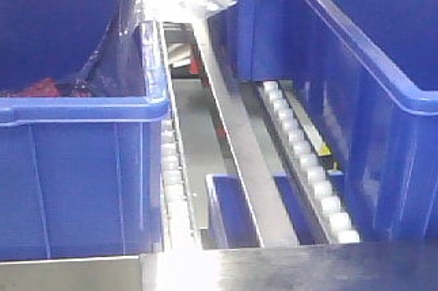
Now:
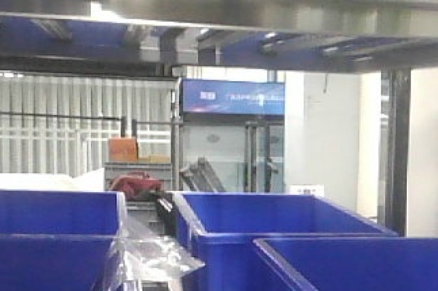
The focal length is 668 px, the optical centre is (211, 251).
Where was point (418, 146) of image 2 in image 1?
out of view
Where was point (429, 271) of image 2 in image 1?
out of view
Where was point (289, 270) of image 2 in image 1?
[334, 11]
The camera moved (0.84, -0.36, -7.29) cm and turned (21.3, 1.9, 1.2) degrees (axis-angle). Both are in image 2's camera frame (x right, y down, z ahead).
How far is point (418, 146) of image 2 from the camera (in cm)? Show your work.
Match in image 1: out of view, so can't triangulate
Depth by eye ≈ 143.5 cm
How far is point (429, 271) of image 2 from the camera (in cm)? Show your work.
Match in image 1: out of view, so can't triangulate
Depth by eye ≈ 113.9 cm
